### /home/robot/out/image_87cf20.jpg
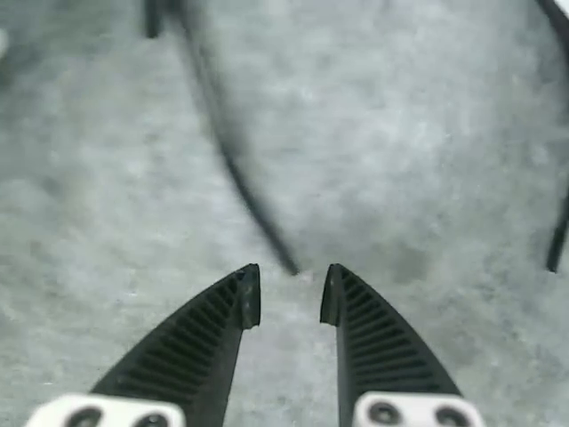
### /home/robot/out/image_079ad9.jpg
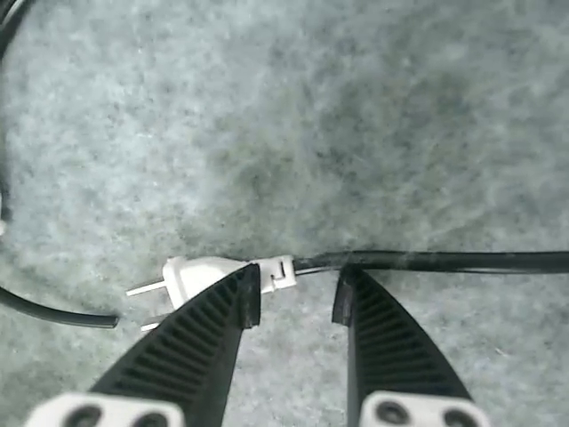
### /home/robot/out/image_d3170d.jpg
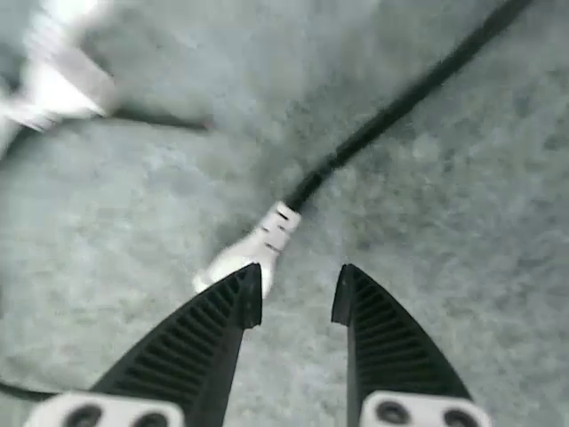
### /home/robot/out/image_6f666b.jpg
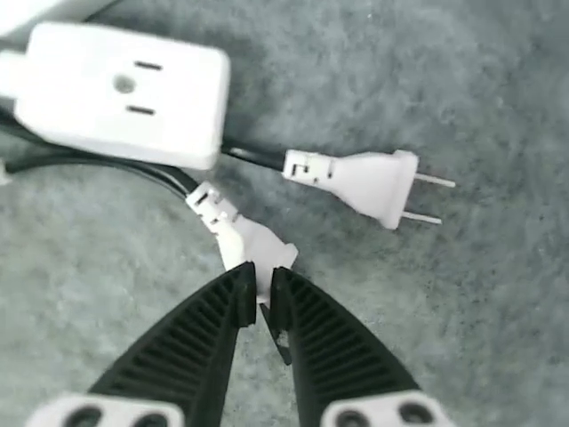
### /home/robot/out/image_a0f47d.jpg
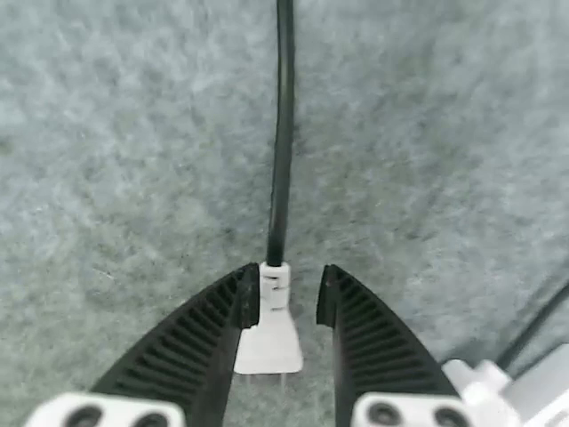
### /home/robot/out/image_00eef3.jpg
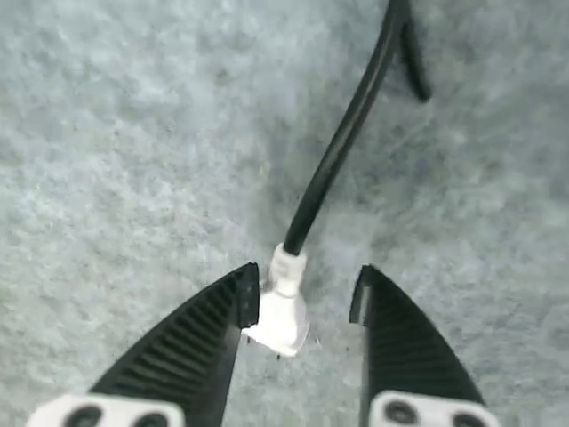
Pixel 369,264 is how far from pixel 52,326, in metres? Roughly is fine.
~0.12 metres.
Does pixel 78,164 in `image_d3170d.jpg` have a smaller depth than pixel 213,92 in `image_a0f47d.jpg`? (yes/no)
No.
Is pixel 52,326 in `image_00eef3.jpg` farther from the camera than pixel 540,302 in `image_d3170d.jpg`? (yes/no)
Yes.
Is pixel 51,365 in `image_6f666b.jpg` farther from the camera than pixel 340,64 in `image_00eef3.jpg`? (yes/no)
Yes.
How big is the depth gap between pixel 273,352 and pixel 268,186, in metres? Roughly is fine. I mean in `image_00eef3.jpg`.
~0.04 metres.
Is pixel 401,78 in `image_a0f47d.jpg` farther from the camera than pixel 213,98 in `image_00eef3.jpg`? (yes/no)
Yes.
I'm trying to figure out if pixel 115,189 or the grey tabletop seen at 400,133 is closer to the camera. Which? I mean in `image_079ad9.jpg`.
The grey tabletop seen at 400,133.
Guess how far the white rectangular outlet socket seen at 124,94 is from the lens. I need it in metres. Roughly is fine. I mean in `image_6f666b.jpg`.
~0.10 metres.
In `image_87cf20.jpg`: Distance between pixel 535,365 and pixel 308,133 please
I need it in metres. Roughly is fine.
~0.14 metres.
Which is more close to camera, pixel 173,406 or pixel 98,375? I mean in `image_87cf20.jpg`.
Pixel 173,406.
